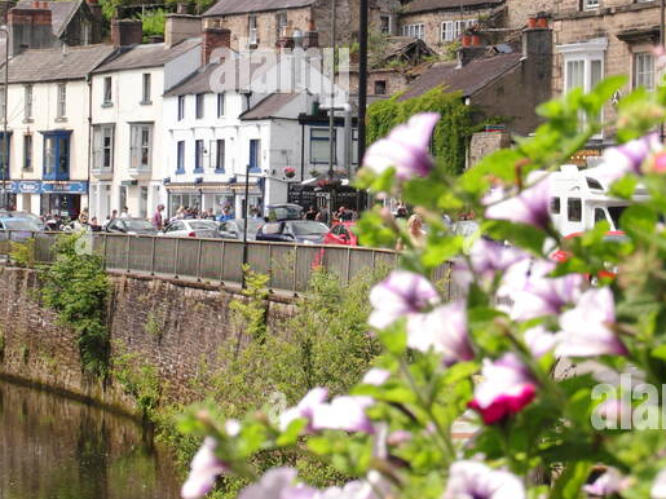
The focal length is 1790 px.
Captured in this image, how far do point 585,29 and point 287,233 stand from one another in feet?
29.1

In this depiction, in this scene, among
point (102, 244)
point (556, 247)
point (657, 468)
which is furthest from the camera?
point (102, 244)

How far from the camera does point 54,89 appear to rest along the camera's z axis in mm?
68333

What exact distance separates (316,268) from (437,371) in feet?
72.8

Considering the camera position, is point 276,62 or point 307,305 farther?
point 276,62

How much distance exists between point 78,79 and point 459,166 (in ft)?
75.3

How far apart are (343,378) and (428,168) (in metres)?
19.4

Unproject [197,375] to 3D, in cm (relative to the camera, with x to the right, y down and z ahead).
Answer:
(-232, 215, 3077)

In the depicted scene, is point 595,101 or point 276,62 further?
point 276,62

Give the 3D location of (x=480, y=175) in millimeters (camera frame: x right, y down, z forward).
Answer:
(277, -140, 3375)

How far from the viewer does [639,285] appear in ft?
10.3

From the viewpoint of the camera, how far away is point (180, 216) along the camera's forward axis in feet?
179

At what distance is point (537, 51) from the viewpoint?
1917 inches

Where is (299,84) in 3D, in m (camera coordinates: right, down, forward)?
(-1.14, -5.61, 60.76)

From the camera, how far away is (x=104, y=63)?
66.8 m

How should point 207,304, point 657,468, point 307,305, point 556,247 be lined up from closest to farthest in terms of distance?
point 657,468 < point 556,247 < point 307,305 < point 207,304

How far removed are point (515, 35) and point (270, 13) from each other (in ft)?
48.0

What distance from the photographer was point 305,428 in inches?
137

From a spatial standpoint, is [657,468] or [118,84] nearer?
[657,468]

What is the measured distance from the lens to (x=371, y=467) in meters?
3.35

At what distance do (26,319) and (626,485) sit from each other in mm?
38927

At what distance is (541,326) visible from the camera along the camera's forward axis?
11.4ft

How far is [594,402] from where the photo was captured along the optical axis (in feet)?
11.4
